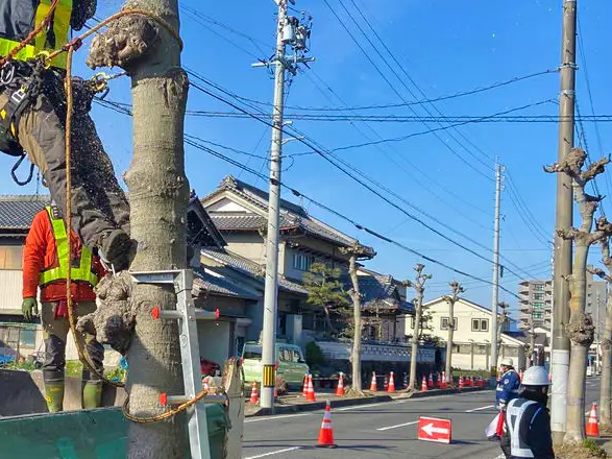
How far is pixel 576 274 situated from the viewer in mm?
19029

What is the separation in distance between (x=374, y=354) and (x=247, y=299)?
1196 centimetres

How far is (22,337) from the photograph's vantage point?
50.7ft

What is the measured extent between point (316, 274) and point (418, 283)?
5.06 metres

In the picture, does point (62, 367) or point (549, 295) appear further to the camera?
point (549, 295)

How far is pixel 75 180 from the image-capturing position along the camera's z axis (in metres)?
4.14

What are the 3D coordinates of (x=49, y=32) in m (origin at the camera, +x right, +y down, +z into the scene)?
(-1.43, -1.10, 4.67)

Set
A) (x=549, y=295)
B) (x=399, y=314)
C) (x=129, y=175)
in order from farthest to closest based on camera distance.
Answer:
(x=399, y=314) > (x=549, y=295) > (x=129, y=175)

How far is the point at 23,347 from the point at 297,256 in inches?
1412

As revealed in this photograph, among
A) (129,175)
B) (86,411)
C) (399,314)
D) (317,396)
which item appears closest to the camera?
(129,175)

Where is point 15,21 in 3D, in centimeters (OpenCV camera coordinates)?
(-165, -119, 476)

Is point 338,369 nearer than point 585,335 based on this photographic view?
No

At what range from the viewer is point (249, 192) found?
47320 millimetres

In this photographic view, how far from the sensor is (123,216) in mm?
3987

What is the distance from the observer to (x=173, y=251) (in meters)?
2.94

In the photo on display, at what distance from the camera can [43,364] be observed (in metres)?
5.44

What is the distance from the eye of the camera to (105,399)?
5.42 m

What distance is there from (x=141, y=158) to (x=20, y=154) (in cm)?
239

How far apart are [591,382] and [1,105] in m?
84.5

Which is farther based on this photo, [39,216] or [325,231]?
[325,231]

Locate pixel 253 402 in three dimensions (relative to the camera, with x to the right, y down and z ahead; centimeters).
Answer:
(-152, 502, 2469)

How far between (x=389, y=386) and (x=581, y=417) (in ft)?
80.8

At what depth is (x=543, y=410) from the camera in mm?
7427
